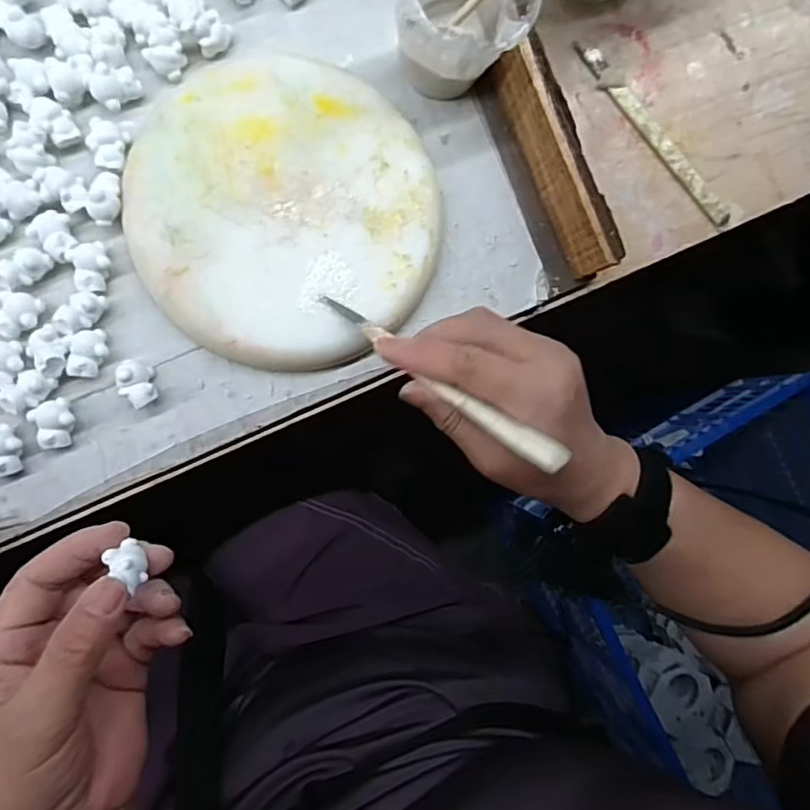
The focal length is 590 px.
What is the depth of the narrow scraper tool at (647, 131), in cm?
36.7
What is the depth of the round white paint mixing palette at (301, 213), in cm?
31.9
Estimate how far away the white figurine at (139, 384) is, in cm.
30.6
